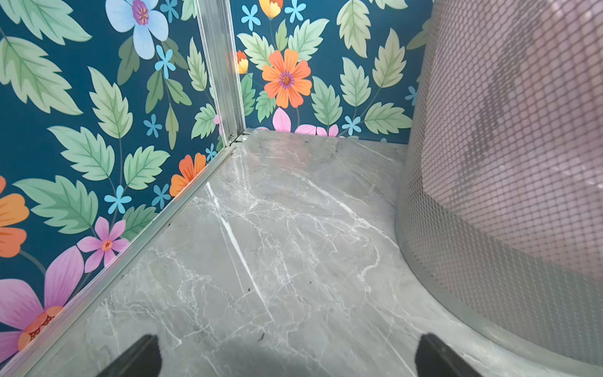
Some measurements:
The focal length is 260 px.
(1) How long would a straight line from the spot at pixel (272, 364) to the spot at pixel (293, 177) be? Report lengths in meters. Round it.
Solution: 0.22 meters
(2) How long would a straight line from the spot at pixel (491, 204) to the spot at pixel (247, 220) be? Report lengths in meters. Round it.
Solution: 0.22 meters
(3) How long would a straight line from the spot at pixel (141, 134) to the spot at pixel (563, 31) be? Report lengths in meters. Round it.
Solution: 0.37 meters
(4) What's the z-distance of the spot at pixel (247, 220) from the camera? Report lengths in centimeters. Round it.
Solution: 29 centimeters
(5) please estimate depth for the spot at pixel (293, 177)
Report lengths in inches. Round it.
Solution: 14 inches
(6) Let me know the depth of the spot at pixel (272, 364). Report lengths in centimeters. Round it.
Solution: 18 centimeters
